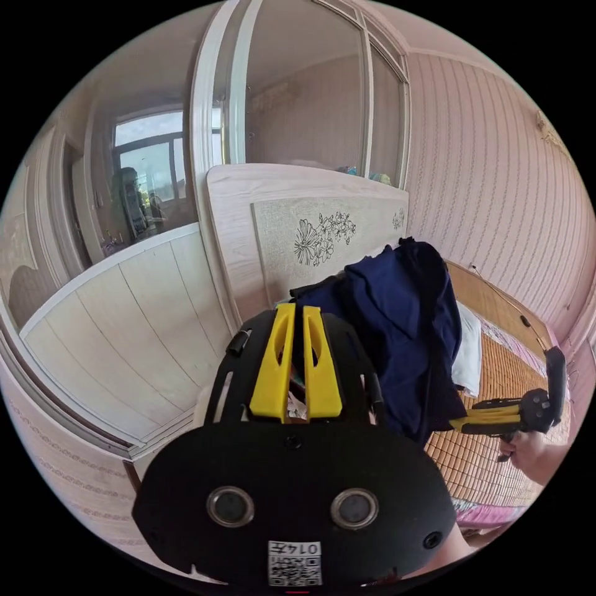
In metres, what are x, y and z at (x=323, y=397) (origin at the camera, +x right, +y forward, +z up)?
(0.009, 0.065, -0.037)

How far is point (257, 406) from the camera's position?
0.199 ft

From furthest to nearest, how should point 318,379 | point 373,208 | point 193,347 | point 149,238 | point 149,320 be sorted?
point 373,208 > point 193,347 > point 149,320 > point 149,238 > point 318,379

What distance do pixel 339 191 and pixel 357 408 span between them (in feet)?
2.45

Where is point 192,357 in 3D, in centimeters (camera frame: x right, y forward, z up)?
(-43.9, 61.5, -21.4)

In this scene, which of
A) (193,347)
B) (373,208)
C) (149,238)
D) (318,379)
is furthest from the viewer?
(373,208)

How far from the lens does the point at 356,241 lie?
0.81 m

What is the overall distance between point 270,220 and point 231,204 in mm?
131

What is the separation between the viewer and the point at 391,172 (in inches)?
40.56

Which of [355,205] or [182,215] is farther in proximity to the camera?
[355,205]

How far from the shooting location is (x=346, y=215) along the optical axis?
2.273 feet

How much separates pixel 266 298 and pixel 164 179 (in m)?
0.50

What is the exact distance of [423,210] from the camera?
130.6 cm

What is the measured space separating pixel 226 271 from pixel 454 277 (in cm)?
164.5

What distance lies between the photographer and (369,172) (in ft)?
2.64

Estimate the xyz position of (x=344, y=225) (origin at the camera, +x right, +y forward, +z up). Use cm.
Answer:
(19.5, 71.2, 34.8)

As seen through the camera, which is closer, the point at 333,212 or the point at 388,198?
the point at 333,212

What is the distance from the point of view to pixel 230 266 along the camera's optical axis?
469 millimetres

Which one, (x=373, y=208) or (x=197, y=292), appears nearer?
(x=197, y=292)

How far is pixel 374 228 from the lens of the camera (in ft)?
2.94

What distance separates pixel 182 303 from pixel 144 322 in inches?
5.66

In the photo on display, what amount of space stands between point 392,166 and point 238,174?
1337 mm

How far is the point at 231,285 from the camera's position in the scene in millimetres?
500
